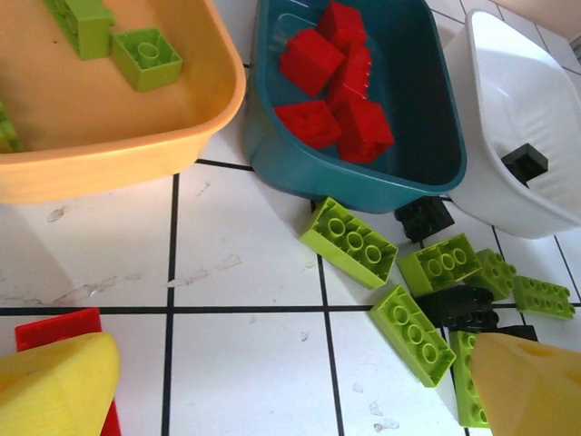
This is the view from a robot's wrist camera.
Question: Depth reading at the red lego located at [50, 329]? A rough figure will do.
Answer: ~0.16 m

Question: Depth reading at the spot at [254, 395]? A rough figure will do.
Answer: ~0.20 m

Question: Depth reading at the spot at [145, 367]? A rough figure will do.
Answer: ~0.18 m

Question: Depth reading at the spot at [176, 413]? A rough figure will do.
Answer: ~0.18 m

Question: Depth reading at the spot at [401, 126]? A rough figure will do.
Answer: ~0.33 m

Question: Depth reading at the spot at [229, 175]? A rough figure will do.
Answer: ~0.25 m

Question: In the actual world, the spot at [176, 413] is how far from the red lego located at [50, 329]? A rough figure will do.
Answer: ~0.07 m

